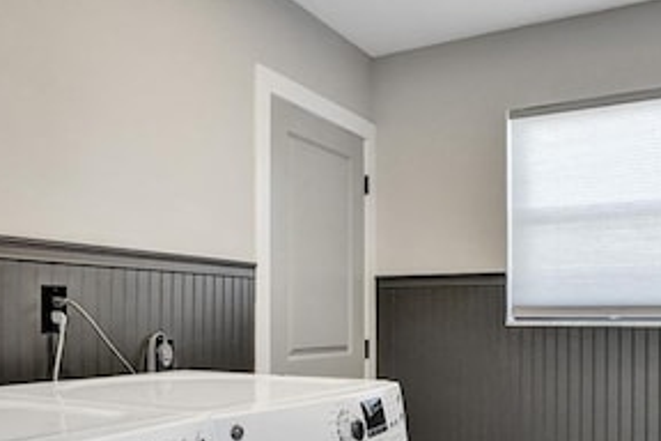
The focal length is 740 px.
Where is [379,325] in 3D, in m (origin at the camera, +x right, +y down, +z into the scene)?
(0.23, 0.49, 3.42)

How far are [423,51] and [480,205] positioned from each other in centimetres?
76

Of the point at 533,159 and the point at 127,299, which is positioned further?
the point at 533,159

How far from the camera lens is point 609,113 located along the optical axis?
2916mm

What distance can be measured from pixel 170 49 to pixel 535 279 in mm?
1649

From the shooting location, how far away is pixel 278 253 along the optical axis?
2.75 meters

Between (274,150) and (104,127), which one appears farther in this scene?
(274,150)

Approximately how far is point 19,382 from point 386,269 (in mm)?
2005

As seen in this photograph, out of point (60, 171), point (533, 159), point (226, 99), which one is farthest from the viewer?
point (533, 159)

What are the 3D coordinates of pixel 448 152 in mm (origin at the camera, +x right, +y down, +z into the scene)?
(518, -284, 3376)

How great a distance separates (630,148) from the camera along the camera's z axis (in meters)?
2.87

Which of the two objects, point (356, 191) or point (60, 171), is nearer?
point (60, 171)

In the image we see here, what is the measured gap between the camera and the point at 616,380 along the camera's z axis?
2880mm

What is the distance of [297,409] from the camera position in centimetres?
121

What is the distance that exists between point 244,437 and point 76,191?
3.50 feet

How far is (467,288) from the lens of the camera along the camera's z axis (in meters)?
3.23

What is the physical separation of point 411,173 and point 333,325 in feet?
2.69

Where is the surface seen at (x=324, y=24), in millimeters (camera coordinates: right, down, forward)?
(-29, -791, 3192)

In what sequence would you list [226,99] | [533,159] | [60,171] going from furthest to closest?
1. [533,159]
2. [226,99]
3. [60,171]

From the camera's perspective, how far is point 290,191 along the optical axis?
112 inches

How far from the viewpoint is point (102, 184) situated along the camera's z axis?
79.1 inches

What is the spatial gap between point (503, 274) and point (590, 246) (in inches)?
15.5

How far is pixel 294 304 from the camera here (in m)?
2.83
